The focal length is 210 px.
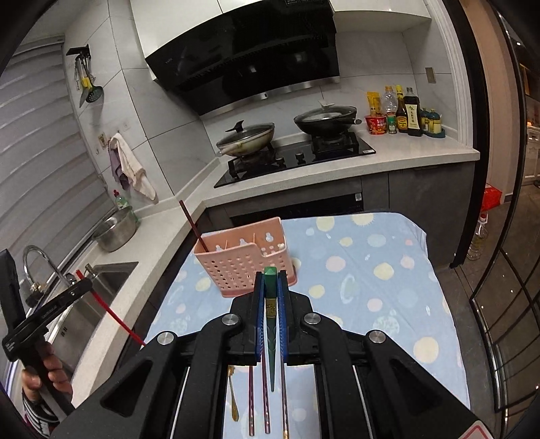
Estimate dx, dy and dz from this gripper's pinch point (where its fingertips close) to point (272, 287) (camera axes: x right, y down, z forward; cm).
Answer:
(0.0, -0.6, -2.5)

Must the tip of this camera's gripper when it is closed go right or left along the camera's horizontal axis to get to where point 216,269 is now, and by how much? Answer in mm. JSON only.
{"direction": "left", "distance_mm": 115}

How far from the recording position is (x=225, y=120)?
1.219 metres

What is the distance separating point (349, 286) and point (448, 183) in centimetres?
76.2

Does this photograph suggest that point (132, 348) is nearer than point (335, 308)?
No

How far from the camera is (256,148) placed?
96.9 cm

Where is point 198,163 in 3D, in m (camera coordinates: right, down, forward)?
(-0.429, -0.377, 1.151)

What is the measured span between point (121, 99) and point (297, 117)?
2.880 ft

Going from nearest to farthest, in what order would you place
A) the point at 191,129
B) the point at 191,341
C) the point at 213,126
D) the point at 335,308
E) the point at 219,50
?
the point at 191,341 → the point at 335,308 → the point at 219,50 → the point at 191,129 → the point at 213,126

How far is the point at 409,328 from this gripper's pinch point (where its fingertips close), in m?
0.319

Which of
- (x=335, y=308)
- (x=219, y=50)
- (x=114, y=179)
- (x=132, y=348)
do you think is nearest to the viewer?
(x=335, y=308)

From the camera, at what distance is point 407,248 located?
423 mm

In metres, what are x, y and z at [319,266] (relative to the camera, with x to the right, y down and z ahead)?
(0.112, 0.092, 0.473)

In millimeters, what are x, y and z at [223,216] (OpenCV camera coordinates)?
(-220, -47, 944)

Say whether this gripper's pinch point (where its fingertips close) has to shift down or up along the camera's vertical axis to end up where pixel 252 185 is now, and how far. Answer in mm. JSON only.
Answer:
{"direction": "up", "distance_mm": 203}

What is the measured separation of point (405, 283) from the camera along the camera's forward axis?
35.4 cm

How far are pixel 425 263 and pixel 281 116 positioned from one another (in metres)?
1.140

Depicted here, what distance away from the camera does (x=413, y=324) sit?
28.0 centimetres

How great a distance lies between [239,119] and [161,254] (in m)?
0.987

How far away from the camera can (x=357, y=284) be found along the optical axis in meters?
0.397

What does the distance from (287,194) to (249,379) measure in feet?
2.229

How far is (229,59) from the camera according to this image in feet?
2.421

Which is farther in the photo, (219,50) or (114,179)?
(114,179)

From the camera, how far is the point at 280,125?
47.39 inches

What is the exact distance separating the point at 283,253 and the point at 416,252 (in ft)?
1.034

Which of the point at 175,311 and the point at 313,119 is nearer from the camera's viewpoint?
the point at 175,311

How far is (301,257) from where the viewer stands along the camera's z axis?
0.513 m
